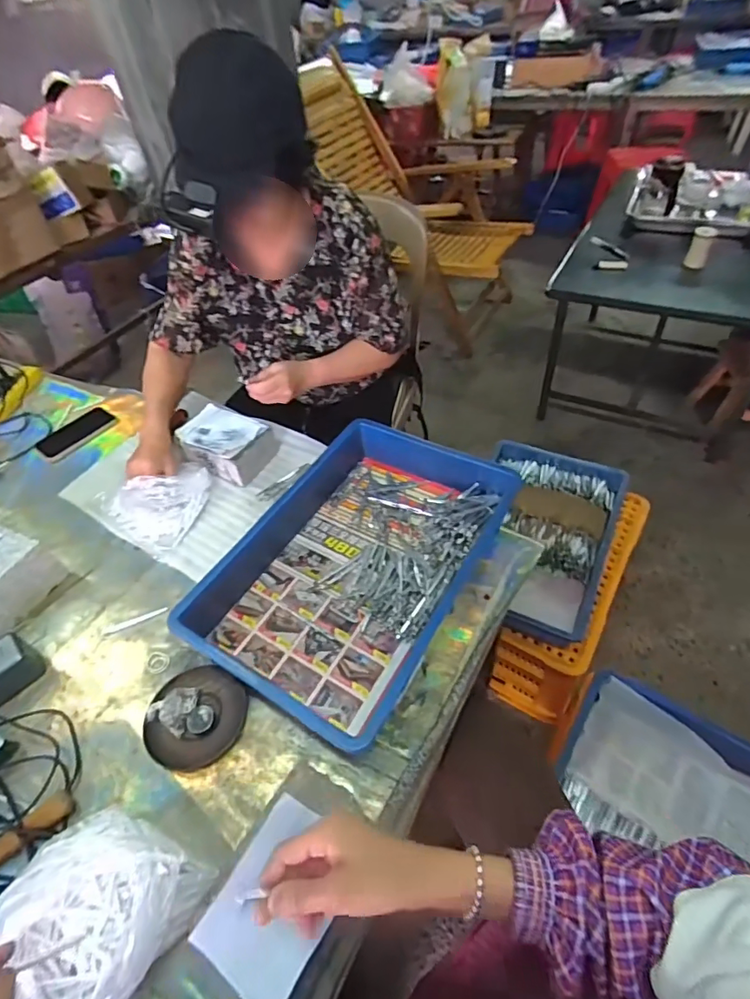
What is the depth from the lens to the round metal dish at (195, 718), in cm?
58.2
